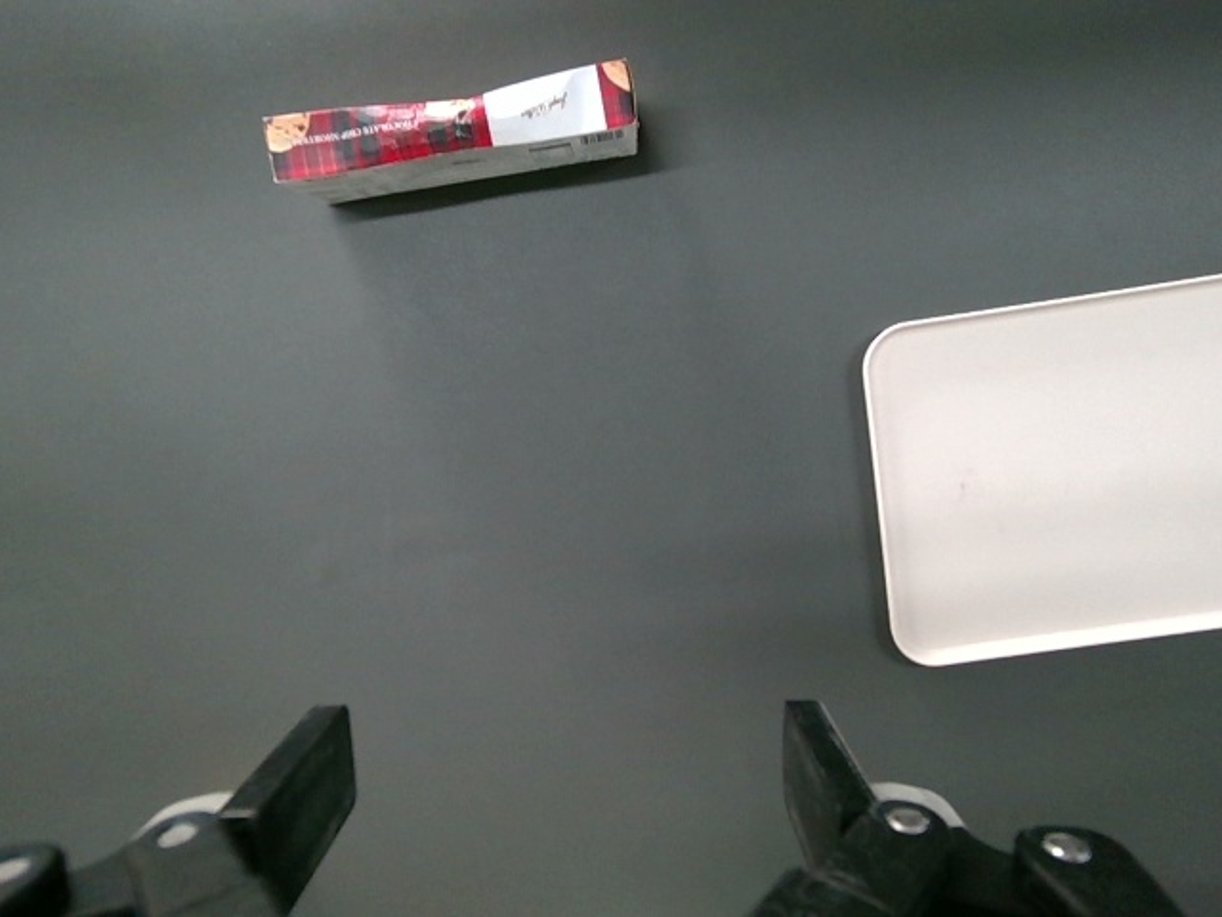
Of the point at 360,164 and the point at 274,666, the point at 274,666 is lower.
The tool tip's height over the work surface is sixteen inches.
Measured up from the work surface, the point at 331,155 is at four inches.
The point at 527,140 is three inches above the work surface.
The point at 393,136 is four inches above the work surface.
